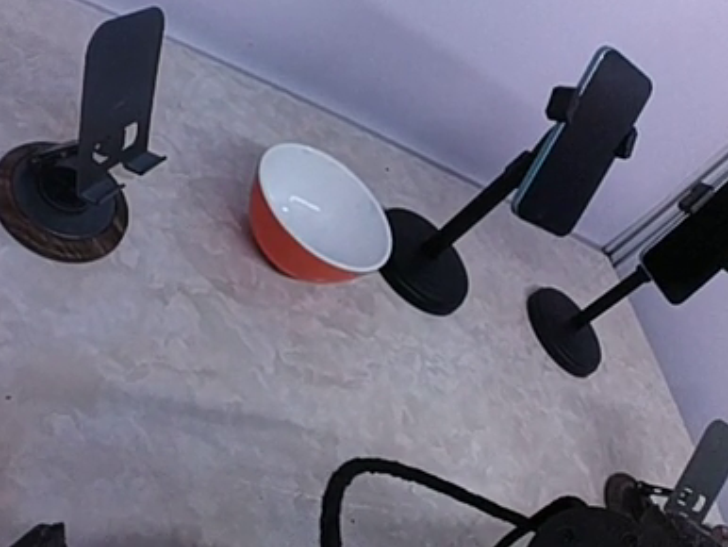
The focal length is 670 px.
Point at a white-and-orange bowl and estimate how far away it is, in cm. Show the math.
Pixel: (329, 206)
Opposite edges: (259, 164), (367, 272)
Span in the image = sqrt((367 - 259)^2 + (272 - 164)^2) = 153 px
Real span ≈ 11.0 cm
Depth = focal length * real span / span in the image = 670 * 11.0 / 153 = 48.2 cm
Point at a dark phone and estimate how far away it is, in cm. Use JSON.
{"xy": [713, 238], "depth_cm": 56.7}
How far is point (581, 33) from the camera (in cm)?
71.1
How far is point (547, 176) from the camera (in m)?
0.48
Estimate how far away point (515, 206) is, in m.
0.48
